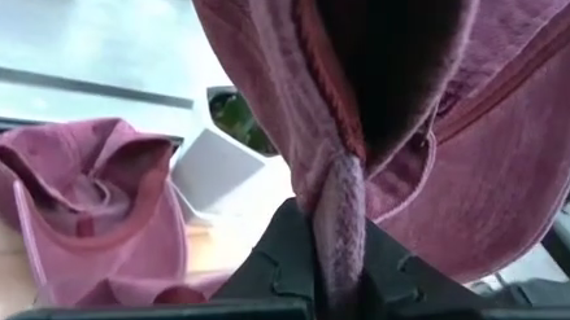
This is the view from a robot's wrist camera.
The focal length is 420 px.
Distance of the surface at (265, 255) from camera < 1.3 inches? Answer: no
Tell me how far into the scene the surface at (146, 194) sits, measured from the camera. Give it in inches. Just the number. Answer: 18.5
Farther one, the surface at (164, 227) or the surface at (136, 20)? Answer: surface at (136, 20)
